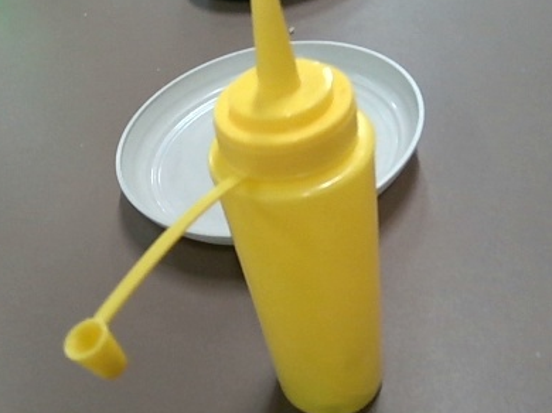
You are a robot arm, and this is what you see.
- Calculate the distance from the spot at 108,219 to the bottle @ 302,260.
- The real-world distance between the spot at 108,219 and the bottle @ 302,260 is approximately 9.0 in.
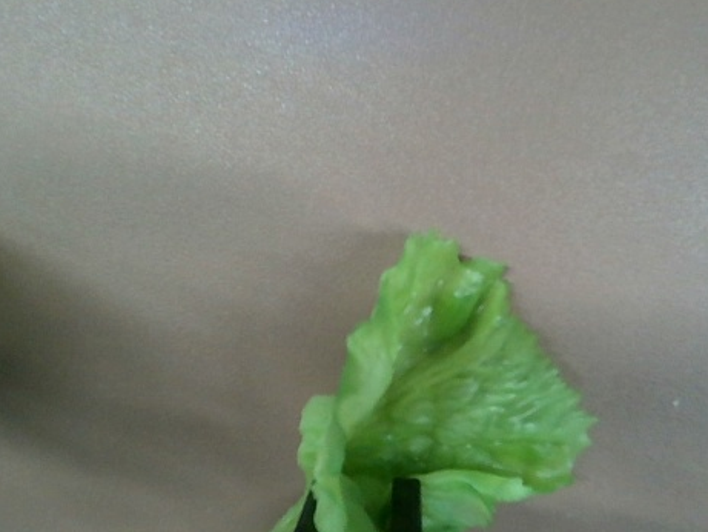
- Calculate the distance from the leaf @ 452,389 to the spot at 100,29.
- The real-world distance between the leaf @ 452,389 and the spot at 100,29 is approximately 5.1 in.
